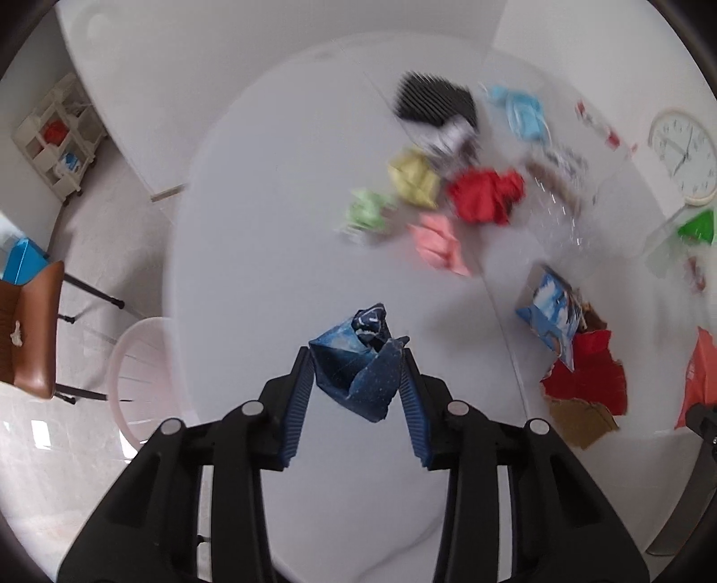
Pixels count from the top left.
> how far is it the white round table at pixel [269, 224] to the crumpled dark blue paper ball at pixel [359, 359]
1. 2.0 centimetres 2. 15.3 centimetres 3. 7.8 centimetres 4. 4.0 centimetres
2
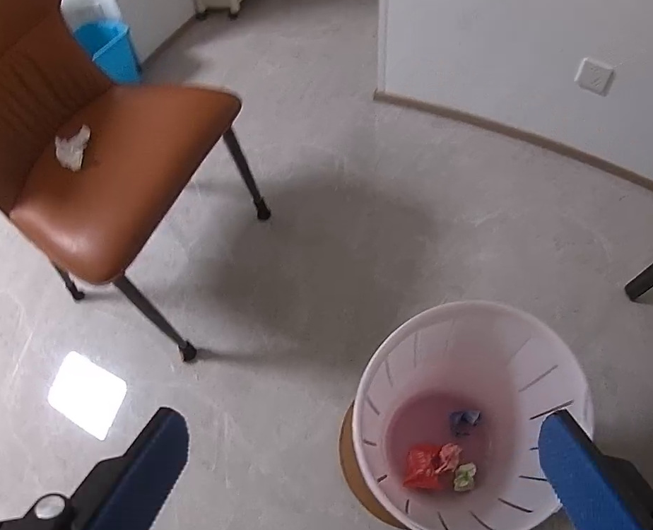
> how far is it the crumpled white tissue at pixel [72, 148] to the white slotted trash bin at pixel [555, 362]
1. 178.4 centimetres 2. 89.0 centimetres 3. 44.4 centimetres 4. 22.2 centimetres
2
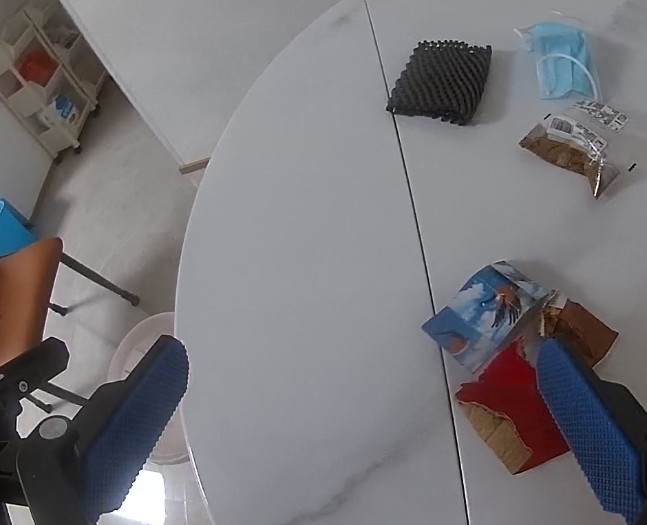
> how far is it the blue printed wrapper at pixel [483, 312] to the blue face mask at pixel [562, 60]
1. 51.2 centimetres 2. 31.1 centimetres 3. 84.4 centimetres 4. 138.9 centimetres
2
